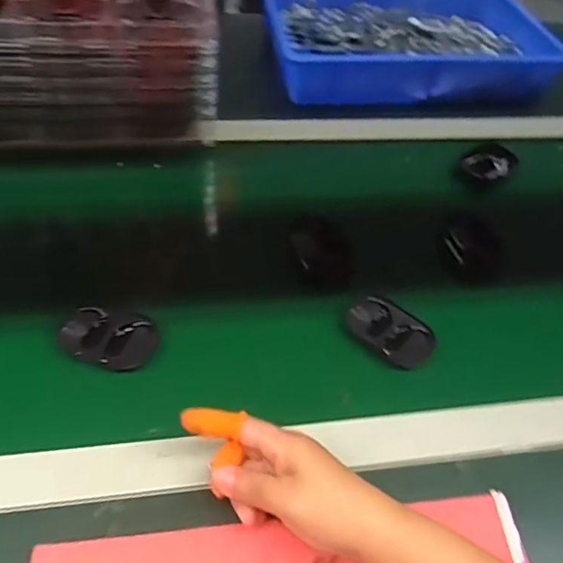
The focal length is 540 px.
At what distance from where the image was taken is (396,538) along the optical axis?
1.129ft

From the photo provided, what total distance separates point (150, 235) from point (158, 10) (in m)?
0.303

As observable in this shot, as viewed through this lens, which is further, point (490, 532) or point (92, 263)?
point (92, 263)

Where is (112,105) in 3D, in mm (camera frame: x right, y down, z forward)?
(-200, -209, 641)

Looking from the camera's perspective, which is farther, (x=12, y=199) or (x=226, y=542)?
(x=12, y=199)

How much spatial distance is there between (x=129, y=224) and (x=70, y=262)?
0.102 meters

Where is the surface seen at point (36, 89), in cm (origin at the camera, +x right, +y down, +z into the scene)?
(-26.7, -20.9, 59.0)

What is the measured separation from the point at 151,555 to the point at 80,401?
0.963ft

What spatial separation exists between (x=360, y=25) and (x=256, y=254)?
42.9cm

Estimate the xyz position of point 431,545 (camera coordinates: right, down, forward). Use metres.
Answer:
(0.094, 0.166, 0.342)

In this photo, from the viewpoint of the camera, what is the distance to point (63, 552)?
374 mm

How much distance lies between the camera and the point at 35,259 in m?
0.772

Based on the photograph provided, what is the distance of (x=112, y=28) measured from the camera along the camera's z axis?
2.020 feet

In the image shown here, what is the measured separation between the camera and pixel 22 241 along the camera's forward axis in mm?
758

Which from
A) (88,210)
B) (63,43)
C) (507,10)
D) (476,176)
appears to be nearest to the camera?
(63,43)

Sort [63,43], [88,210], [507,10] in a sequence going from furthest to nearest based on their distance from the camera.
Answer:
[507,10] > [88,210] > [63,43]

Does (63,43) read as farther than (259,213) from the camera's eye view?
No

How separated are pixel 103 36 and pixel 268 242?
1.109 feet

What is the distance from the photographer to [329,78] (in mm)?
746

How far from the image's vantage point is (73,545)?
37.7cm

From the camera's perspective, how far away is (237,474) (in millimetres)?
376

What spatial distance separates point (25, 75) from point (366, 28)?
0.549 meters

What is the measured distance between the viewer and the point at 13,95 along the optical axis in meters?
0.591
